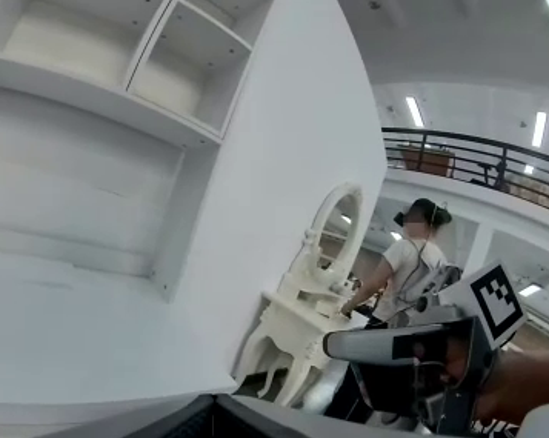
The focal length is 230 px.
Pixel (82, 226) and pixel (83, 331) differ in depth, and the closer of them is pixel (83, 331).
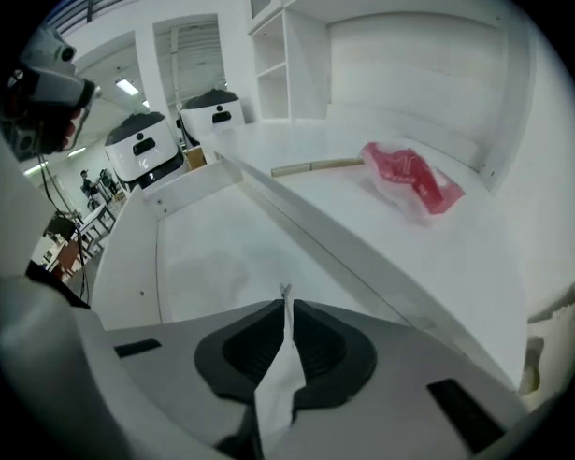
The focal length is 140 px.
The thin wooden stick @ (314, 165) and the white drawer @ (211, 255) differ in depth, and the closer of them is the thin wooden stick.
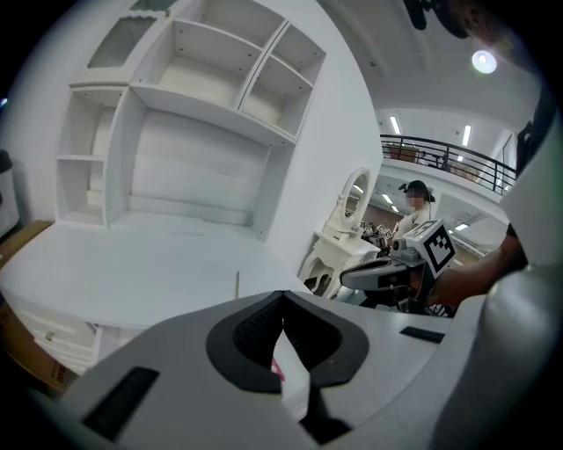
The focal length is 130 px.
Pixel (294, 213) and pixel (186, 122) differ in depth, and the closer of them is pixel (186, 122).
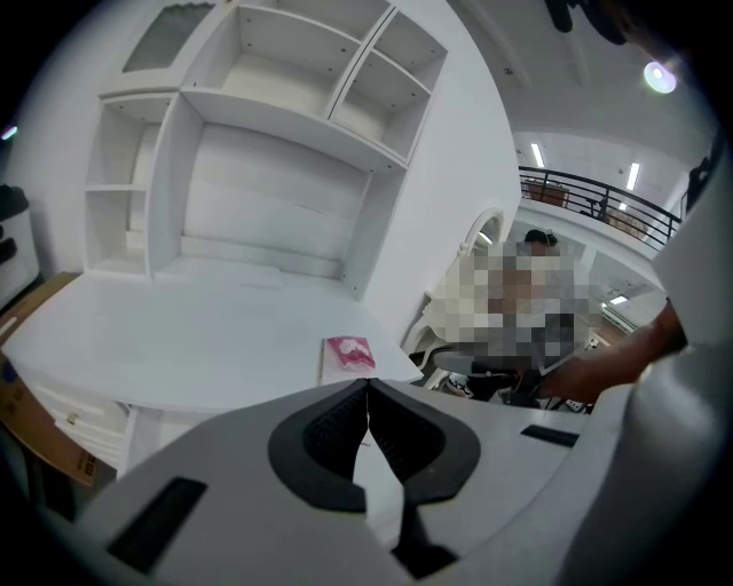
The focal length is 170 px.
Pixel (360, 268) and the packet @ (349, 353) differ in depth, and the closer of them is the packet @ (349, 353).
